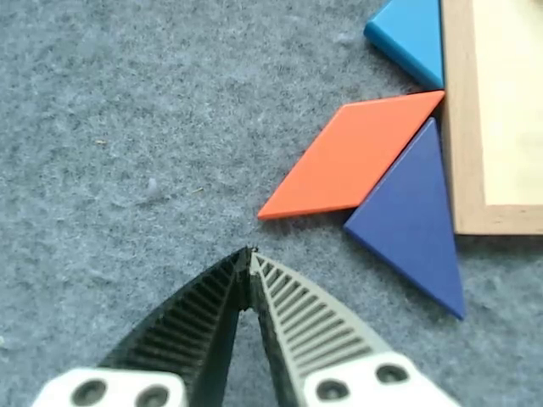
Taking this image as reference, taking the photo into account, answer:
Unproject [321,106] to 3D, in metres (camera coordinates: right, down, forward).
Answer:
(0.018, -0.036, 0.139)

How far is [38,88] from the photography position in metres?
0.15

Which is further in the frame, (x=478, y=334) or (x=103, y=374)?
(x=478, y=334)

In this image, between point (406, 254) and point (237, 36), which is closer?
point (406, 254)

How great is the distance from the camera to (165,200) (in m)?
0.14

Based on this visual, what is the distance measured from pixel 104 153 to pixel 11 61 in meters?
0.06

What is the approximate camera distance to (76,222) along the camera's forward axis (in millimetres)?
145

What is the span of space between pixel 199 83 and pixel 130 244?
65 millimetres

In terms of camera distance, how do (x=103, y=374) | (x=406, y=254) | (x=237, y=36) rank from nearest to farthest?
(x=103, y=374)
(x=406, y=254)
(x=237, y=36)

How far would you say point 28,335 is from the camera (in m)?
0.14

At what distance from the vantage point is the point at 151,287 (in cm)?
13.9

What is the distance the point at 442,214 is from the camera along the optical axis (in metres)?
0.12

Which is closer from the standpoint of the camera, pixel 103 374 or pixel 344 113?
pixel 103 374

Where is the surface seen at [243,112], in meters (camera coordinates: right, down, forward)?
(-0.010, -0.034, 0.141)

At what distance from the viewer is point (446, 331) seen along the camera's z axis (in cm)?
12.6

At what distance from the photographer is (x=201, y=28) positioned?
5.78 inches

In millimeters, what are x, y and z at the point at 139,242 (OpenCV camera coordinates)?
(-48, 14, 141)

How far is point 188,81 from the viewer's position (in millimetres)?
145

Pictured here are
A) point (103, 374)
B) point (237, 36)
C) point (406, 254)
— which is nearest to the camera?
point (103, 374)

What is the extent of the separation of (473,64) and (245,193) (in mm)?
87

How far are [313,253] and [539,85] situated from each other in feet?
0.31

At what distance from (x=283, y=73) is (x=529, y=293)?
0.11 m

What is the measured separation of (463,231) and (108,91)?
0.450 ft
